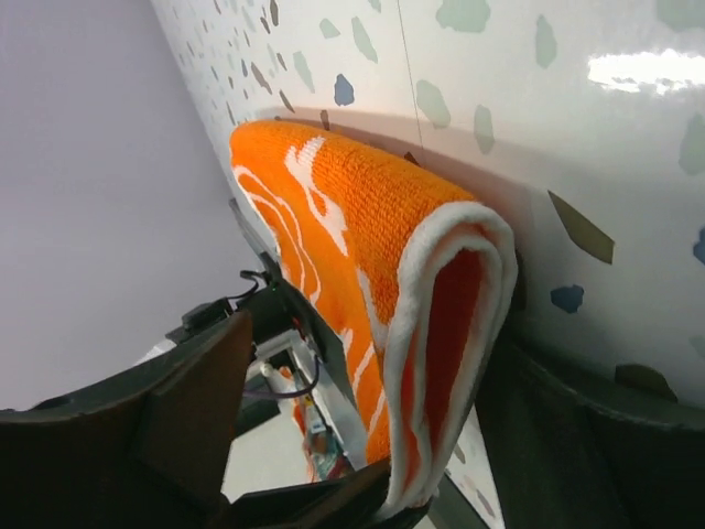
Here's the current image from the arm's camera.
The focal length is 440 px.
**Question:** In this photo, does the surface at (529,125) lie less than 7 centimeters from the point the shot was taken from? Reply YES or NO.
**Answer:** NO

**Question:** At what distance from the camera does the surface at (156,277) appear, in cm?
**Answer:** 75.8

**Question:** i need the depth for the surface at (658,28)
Use cm.
**Answer:** 6.0

**Question:** Estimate the distance between the camera and the surface at (414,173). Use cm.
**Answer:** 11.4

**Question:** Which is the closer of the two, the surface at (388,374) or the surface at (479,505)?
**Answer:** surface at (388,374)

**Question:** distance from camera to the surface at (66,30), in cm?
**Answer:** 56.5

**Question:** The surface at (658,28) is how far from the surface at (529,125), in cm?
**Answer:** 3.0

